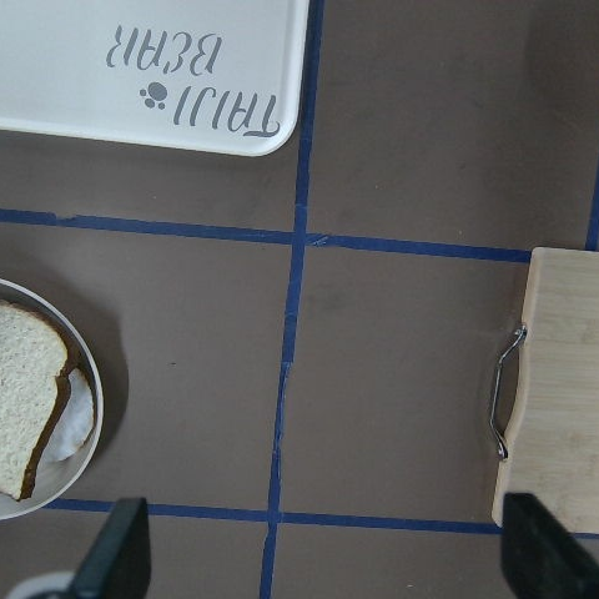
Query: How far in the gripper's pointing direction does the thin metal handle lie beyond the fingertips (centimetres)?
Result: 31cm.
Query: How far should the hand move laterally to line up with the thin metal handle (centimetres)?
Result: 18cm right.
